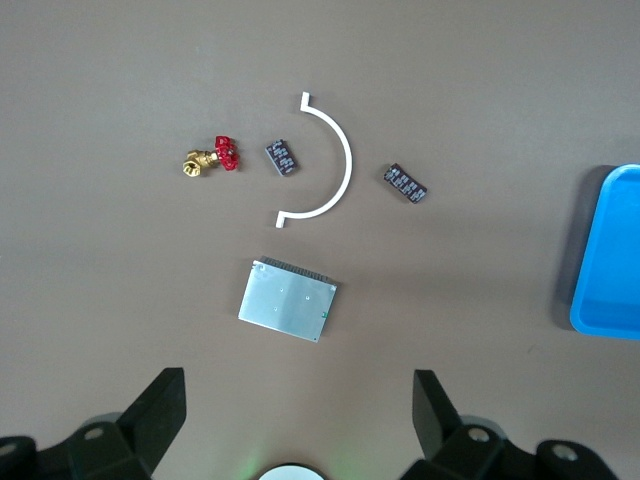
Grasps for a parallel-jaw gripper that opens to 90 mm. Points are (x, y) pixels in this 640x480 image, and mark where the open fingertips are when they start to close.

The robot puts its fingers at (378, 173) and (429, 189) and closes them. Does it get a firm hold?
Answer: Yes

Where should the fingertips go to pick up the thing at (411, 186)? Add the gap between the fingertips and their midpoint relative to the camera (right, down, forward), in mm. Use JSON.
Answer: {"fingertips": [[393, 195], [414, 171]], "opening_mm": 47, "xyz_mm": [120, -91, 581]}

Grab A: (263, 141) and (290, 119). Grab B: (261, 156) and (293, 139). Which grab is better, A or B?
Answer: B

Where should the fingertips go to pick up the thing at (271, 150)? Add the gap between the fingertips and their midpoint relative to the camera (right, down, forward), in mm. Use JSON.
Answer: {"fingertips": [[268, 165], [296, 149]], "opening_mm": 48, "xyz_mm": [-60, -128, 576]}

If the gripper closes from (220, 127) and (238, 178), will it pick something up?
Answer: Yes

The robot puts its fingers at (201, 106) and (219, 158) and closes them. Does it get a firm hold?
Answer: No

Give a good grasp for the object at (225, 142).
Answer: [[207, 155], [250, 150]]

